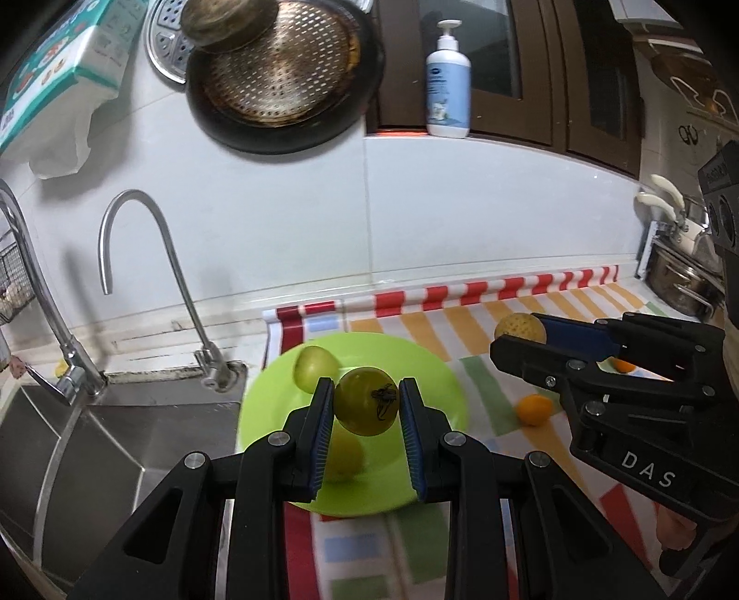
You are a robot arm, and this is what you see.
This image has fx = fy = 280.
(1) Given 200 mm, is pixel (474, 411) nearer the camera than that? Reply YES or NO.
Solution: NO
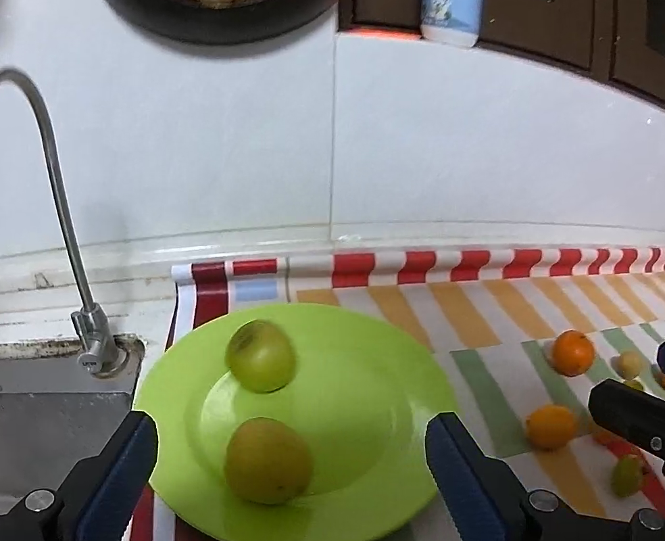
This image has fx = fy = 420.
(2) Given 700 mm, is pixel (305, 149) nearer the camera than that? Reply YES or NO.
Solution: YES
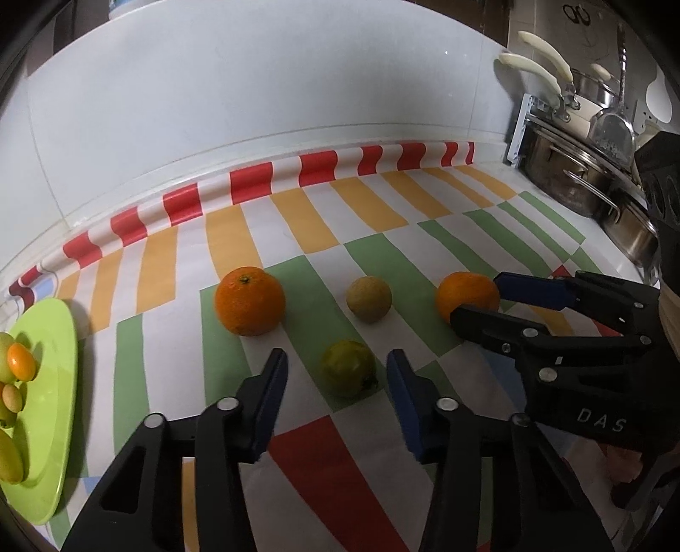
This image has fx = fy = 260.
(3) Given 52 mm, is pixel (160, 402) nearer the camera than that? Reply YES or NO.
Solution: NO
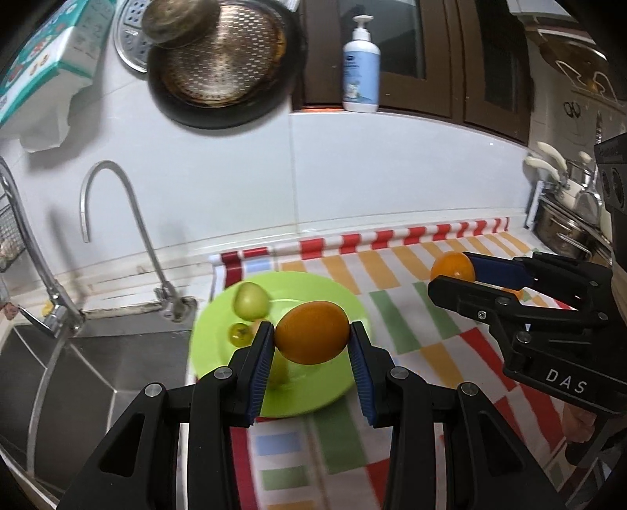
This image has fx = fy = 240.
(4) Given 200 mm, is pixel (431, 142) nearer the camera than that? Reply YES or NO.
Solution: NO
